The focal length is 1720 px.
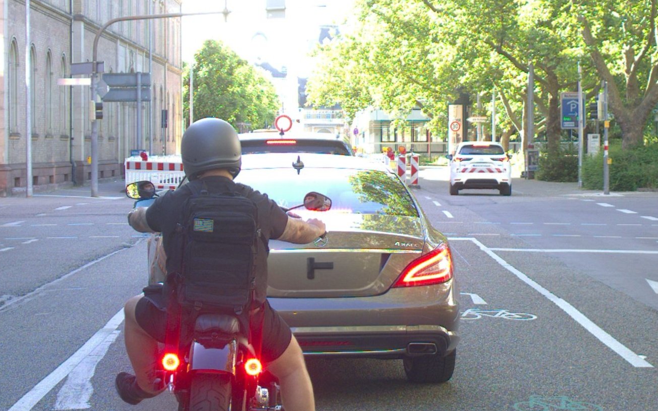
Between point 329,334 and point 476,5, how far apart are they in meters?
63.5

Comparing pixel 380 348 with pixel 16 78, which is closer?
pixel 380 348

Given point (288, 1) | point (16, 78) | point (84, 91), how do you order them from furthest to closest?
point (84, 91), point (288, 1), point (16, 78)

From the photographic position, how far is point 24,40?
49.0 meters

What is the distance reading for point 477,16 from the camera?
70.3 meters

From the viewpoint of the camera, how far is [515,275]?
1986 cm

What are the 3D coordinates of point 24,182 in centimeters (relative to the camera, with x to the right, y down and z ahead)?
(-854, -63, 4844)

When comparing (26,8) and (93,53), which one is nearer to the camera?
(26,8)

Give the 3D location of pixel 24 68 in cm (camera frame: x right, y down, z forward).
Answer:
(-862, -387, 4889)

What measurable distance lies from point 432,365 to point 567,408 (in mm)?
945

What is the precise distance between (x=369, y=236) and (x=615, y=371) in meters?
2.71

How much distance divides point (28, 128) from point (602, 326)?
3801cm

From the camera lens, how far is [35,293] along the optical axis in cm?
1814

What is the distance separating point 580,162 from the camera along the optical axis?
71.4 metres

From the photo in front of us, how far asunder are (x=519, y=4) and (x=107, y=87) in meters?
17.5

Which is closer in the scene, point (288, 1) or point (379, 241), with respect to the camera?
point (379, 241)

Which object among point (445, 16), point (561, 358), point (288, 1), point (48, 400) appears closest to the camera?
point (48, 400)

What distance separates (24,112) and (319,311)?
4021cm

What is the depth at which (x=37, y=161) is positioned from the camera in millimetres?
51140

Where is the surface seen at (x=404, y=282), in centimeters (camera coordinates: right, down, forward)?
(43, 43, 971)

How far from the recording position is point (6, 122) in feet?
159

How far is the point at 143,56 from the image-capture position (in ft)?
243

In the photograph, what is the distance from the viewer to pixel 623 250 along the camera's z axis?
2495 centimetres
